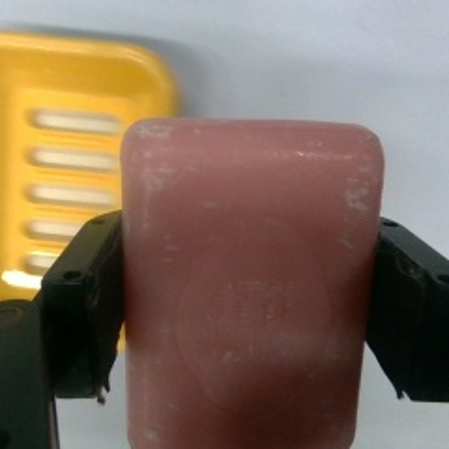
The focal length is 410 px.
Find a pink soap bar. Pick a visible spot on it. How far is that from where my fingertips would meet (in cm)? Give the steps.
Where the fingertips would meet: pixel (229, 247), depth ≈ 11.2 cm
Pink soap bar: pixel (251, 193), depth ≈ 6.6 cm
Forward = object depth - fingertip depth = 6.6 - 11.2 = -4.6 cm
Right of the fingertips ≈ 0.0 cm
Down from the fingertips ≈ -1.2 cm
Distance = √(forward² + right² + down²) = √((-4.6)² + 0.0² + (-1.2)²) = 4.8 cm
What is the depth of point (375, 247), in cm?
7.3
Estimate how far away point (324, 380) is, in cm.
7.5
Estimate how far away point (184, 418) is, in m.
0.074
